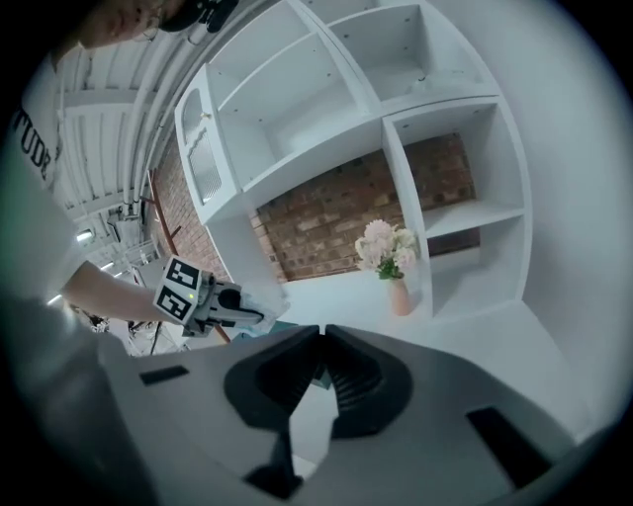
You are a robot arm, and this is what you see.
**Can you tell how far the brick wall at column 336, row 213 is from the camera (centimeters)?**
Roughly 64.2 centimeters.

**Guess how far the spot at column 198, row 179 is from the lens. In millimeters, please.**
450 millimeters.

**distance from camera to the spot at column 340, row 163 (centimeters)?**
That's 48.0 centimeters.

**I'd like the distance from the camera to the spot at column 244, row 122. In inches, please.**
16.7 inches, roughly.

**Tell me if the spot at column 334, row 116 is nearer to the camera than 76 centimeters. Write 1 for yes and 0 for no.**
1

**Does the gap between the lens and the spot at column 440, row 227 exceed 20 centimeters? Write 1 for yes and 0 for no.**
1

